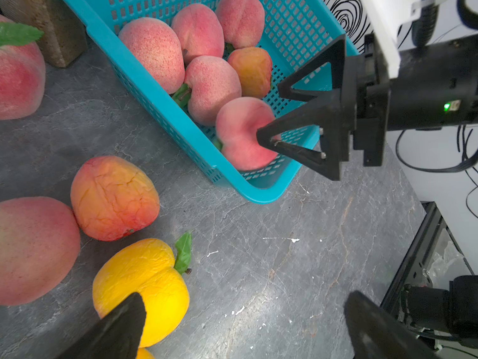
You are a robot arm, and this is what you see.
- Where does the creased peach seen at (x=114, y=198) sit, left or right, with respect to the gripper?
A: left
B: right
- A
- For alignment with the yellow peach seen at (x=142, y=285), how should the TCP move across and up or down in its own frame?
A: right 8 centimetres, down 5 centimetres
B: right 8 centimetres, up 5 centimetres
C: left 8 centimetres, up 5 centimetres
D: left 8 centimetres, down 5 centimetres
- D
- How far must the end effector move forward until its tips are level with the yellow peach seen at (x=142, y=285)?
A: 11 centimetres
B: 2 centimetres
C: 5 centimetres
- C
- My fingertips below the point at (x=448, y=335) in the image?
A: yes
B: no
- B
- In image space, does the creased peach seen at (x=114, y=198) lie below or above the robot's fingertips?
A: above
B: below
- A
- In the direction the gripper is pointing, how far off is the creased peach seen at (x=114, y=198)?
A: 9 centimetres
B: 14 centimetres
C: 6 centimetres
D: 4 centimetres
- A
